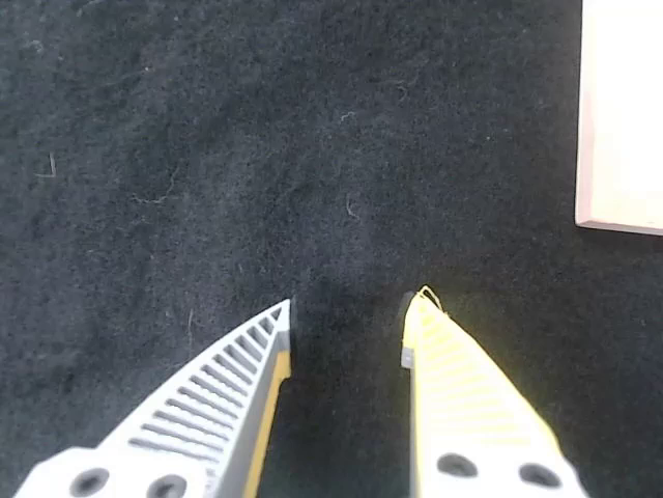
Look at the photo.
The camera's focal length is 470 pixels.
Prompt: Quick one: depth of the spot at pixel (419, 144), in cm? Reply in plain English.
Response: 13.9 centimetres, roughly.

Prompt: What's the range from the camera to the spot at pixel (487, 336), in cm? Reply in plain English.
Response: It's 13.4 centimetres away.

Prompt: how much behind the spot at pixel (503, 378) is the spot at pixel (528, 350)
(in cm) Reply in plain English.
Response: Around 3.9 centimetres, I think.

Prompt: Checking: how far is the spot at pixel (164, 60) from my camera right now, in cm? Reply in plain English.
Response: I'd estimate 13.9 centimetres.

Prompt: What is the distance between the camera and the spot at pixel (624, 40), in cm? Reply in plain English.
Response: Around 14.4 centimetres.

